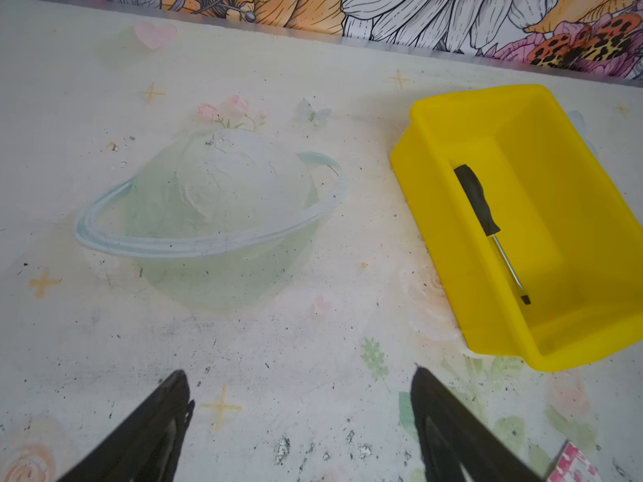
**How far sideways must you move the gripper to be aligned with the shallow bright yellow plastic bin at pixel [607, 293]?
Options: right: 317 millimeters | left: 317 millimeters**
right: 317 millimeters

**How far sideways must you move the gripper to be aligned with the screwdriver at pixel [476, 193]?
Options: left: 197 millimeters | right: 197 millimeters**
right: 197 millimeters

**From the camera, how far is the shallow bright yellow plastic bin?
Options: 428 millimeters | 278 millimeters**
278 millimeters

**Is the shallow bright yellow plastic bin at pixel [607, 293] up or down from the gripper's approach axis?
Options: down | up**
down

